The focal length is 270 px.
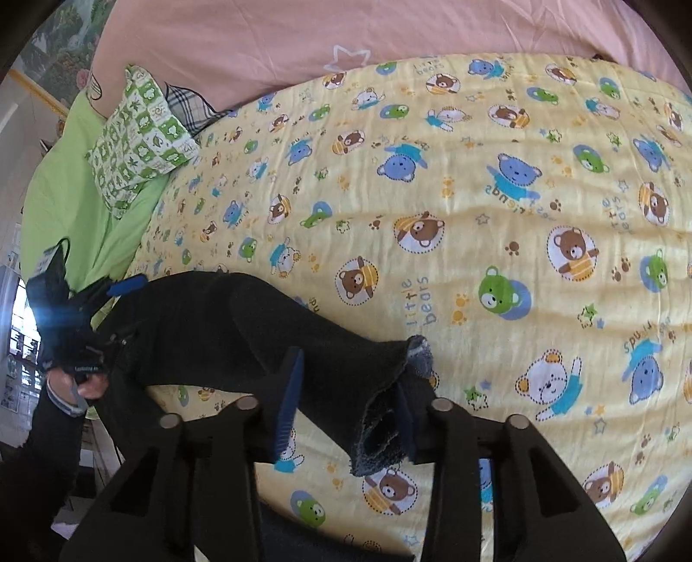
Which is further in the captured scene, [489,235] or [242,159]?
[242,159]

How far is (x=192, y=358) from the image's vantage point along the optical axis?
223 millimetres

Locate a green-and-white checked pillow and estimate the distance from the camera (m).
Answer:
[138, 142], 0.330 m

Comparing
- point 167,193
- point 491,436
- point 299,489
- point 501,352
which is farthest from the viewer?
point 167,193

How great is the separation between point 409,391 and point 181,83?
1.687 ft

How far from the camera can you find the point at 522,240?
0.119m

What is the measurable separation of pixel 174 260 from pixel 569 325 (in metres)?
0.426

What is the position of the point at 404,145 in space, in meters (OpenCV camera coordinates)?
(0.045, -0.103, 0.174)

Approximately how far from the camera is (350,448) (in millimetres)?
94

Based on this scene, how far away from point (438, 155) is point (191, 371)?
286mm

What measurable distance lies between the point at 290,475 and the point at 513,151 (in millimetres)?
260

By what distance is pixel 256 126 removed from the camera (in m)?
0.299

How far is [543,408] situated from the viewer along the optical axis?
0.302 feet

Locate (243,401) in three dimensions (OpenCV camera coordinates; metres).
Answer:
(-0.033, 0.038, 0.077)

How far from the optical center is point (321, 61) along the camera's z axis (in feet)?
0.759

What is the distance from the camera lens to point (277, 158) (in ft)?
0.838

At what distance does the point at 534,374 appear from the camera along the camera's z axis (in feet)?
0.328

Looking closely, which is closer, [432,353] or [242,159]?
[432,353]

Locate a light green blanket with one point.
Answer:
[64, 193]
